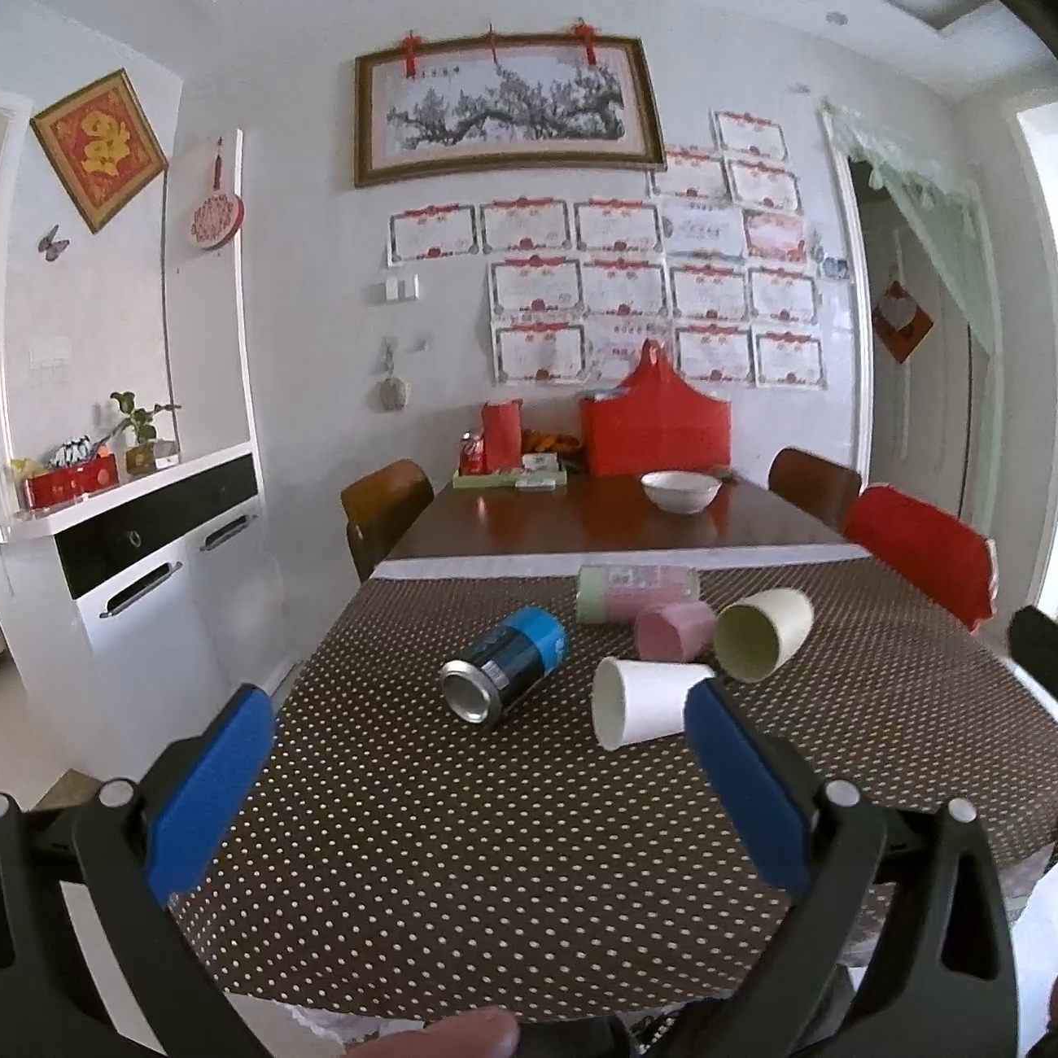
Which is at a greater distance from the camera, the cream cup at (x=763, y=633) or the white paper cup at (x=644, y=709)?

the cream cup

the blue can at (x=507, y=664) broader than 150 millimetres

no

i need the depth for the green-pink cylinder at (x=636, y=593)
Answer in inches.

20 inches

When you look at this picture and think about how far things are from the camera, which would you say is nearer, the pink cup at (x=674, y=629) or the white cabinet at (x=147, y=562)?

the pink cup

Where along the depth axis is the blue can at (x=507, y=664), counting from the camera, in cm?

40 centimetres

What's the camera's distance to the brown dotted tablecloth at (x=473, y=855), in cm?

28 centimetres

